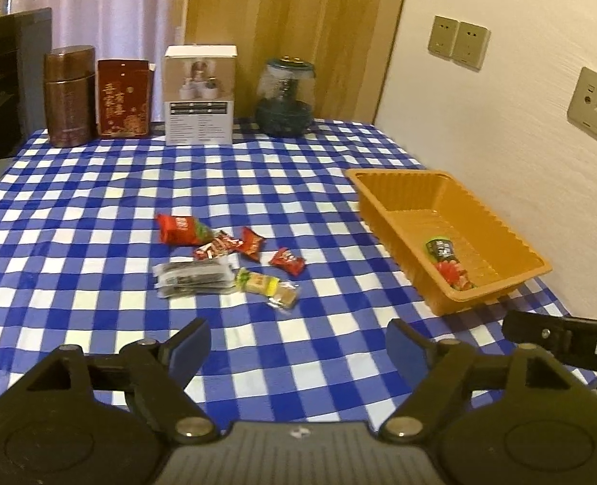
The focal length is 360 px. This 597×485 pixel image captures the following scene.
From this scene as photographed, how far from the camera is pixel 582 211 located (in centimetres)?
40.8

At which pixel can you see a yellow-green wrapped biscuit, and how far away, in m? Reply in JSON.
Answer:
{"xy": [263, 284], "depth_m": 0.393}

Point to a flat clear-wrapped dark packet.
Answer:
(194, 277)

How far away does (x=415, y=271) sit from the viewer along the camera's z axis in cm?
42.0

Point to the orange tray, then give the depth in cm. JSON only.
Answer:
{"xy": [405, 183], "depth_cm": 56.3}

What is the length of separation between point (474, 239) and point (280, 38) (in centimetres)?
59.0

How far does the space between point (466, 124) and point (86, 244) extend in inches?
26.99

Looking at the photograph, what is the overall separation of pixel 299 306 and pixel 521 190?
430 millimetres

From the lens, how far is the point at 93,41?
120.1 cm

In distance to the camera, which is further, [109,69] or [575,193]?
[109,69]

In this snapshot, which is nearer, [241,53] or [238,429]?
[238,429]

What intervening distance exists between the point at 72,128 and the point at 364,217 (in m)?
0.578

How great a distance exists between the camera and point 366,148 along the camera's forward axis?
78.7 cm

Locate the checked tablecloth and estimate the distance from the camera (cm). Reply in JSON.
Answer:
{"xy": [69, 231], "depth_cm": 41.5}

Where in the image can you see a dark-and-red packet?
[446, 258]

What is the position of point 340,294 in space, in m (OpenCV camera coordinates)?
(0.048, 0.060, 0.413)

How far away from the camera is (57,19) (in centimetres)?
105.3

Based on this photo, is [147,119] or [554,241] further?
[147,119]

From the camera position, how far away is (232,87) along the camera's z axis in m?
0.619

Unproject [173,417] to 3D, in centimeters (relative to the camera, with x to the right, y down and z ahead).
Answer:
(-2.5, 3.5, 6.3)

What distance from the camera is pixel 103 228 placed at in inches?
17.13

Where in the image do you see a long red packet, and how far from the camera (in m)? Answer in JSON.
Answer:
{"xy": [182, 229], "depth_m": 0.429}

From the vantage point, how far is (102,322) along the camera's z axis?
32.1 cm
